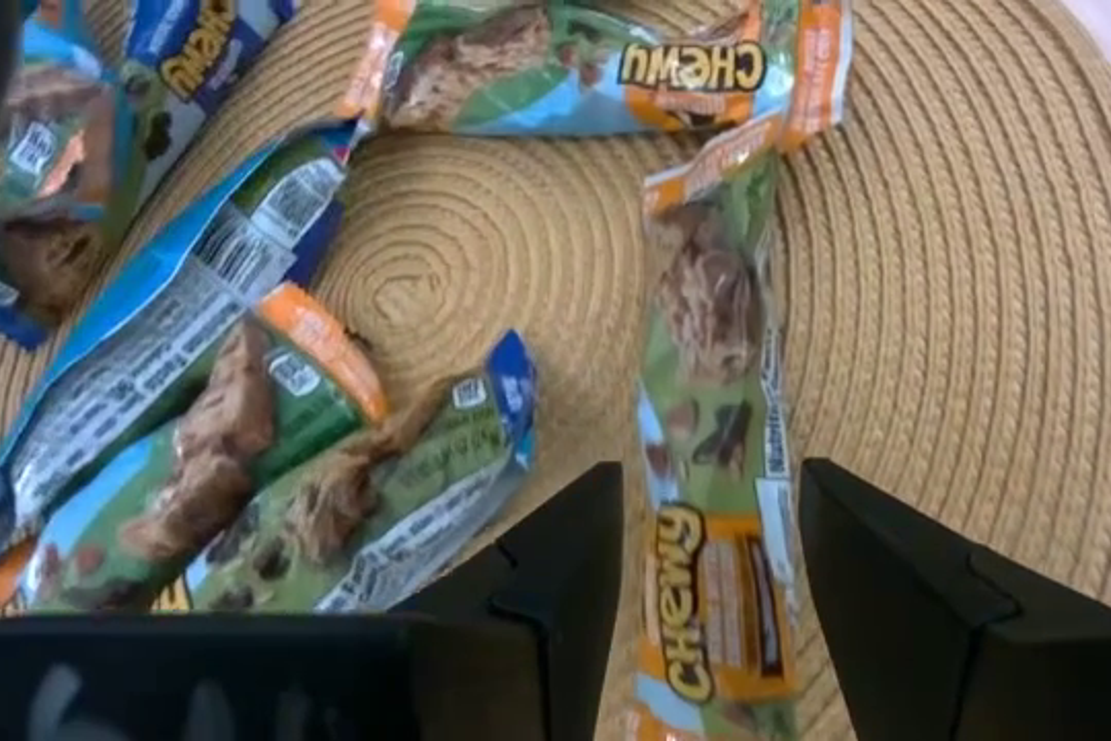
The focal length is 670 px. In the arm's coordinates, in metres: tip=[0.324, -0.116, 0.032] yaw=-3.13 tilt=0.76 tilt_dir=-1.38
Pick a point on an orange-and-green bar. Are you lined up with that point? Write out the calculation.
Orange-and-green bar: pixel (710, 420)
Spot straight below the gripper: (726, 516)
Gap right in the picture ≈ -0.002 m
Gap up in the picture ≈ 0.018 m
Picture right, in the arm's axes = (cos(yaw), sin(yaw)) = (cos(-3.13), sin(-3.13)) = (-1.000, -0.012)
Picture up, in the arm's axes = (-sin(yaw), cos(yaw)) = (0.012, -1.000)
Move = gap right × picture right + gap up × picture up = -0.002 × (-1.000, -0.012) + 0.018 × (0.012, -1.000) = (0.002, -0.018) m
New position = tip + move = (0.324, -0.116) + (0.002, -0.018) = (0.326, -0.134) m
Length of the move = √(0.002² + (-0.018)²) = 0.018 m
Lined up (within 0.02 m)? 0.018 < 0.02, so yes
